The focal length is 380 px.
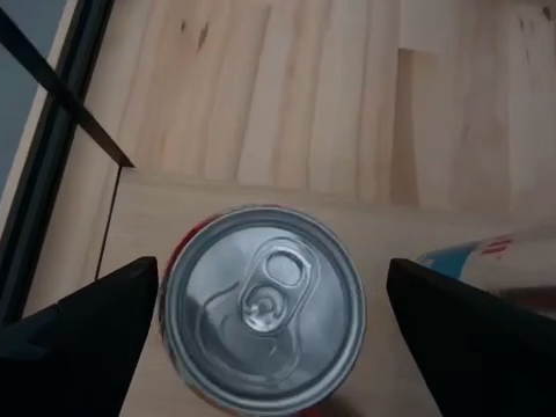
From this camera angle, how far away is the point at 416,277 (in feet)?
0.32

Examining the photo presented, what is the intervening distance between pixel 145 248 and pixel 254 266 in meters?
0.14

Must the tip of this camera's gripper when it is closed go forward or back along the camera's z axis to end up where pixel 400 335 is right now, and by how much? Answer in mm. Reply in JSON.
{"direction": "forward", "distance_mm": 117}

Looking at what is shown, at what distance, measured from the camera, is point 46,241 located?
26.0cm

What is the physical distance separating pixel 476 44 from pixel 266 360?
33.8cm

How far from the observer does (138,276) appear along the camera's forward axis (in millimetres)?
87

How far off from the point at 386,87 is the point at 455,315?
26.4 cm

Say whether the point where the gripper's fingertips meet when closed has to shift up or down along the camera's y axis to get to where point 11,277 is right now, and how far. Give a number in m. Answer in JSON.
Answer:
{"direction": "down", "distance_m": 0.027}

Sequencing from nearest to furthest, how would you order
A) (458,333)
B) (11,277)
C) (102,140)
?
(458,333)
(102,140)
(11,277)

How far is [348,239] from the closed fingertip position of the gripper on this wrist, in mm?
136

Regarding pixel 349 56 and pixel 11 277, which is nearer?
pixel 11 277

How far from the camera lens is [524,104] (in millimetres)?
320

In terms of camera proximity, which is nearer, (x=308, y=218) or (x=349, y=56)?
(x=308, y=218)

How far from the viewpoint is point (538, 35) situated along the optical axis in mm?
338

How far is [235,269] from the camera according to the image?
104 millimetres

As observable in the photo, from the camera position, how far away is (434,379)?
90 millimetres

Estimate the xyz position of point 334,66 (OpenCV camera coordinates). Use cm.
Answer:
(4.5, -11.6, 31.3)

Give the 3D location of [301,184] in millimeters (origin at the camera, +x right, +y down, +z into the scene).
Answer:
(17, -18, 289)

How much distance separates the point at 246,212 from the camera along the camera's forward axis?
0.351 ft

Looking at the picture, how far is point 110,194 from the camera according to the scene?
27.3 cm

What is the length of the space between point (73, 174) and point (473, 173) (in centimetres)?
30.8

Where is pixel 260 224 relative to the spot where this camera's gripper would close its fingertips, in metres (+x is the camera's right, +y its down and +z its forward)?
(-0.005, -0.016, -0.002)

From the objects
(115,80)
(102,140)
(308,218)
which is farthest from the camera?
(115,80)

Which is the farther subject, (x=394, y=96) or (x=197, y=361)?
(x=394, y=96)

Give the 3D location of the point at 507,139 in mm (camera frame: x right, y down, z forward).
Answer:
(180, -54, 311)

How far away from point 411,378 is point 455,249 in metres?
0.08

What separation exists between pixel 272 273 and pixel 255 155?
196 mm
